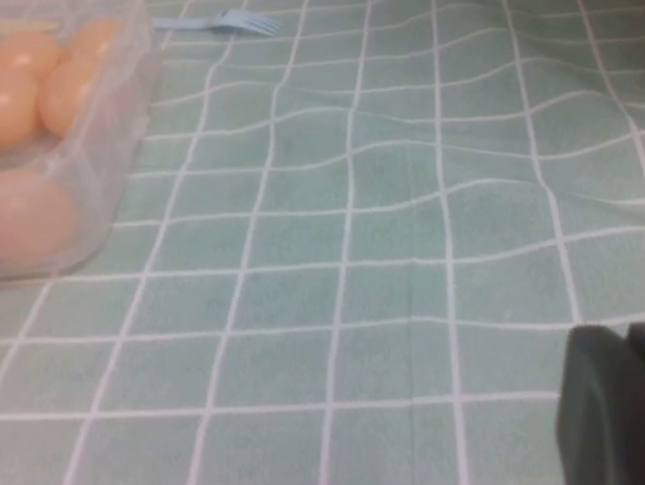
Out of the egg box at column 139, row 39 and pixel column 515, row 184, the one further from the camera is the egg box at column 139, row 39.
Of pixel column 255, row 49 and pixel column 623, row 86, the one farther from the camera is pixel column 255, row 49.
Pixel column 486, row 67 appears at a camera distance of 457 millimeters.
The camera is separated from pixel column 224, row 225 by 383 millimeters.
From the camera's viewpoint, the farther of pixel column 595, row 120 and pixel column 599, row 251 is pixel column 595, row 120.
From pixel column 515, row 184 to the egg box at column 139, row 39 it is 232 millimeters.
